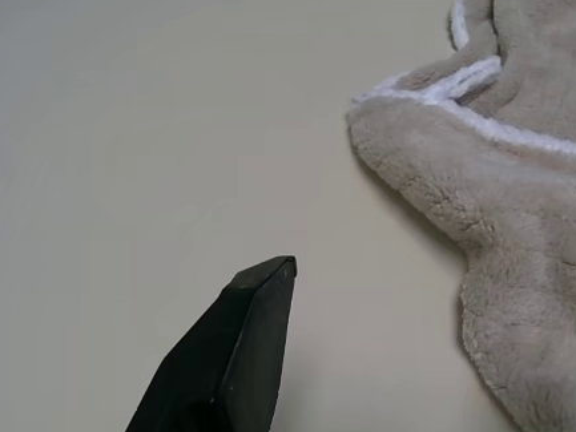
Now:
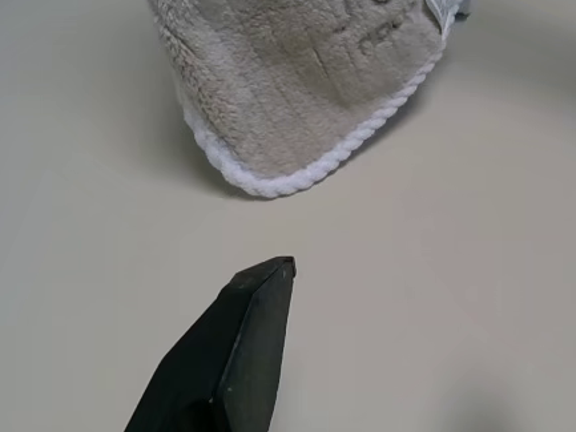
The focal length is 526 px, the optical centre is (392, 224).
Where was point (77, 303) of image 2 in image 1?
[192, 247]
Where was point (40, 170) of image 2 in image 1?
[126, 130]
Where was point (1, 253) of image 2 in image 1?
[115, 210]
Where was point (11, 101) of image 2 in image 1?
[81, 67]
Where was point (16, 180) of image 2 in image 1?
[108, 142]
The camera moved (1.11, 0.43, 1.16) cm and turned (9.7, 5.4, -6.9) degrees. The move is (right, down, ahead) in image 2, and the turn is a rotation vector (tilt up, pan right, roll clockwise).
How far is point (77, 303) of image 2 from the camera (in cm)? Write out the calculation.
In image 1: (192, 247)
Lens distortion: small
With the camera's turn undone = (192, 247) rotated by (-9.7, -5.4, 6.9) degrees = (122, 311)
Shift in x = 122 - 77 = 45 px
Pixels from centre = 122 - 392 = -270 px
Depth = (focal length * move right - pixels from centre * move ahead) / shift = (526 * 1.11 - (-270) * 1.16) / 45 = (583.86 - (-313.2)) / 45 = 897.06 / 45 = 19.9 cm
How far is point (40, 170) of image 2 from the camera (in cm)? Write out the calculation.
In image 1: (126, 130)
Lens distortion: small
With the camera's turn undone = (126, 130) rotated by (-9.7, -5.4, 6.9) degrees = (76, 182)
Shift in x = 76 - 40 = 36 px
Pixels from centre = 76 - 392 = -316 px
Depth = (focal length * move right - pixels from centre * move ahead) / shift = (526 * 1.11 - (-316) * 1.16) / 36 = (583.86 - (-366.56)) / 36 = 950.42 / 36 = 26.4 cm
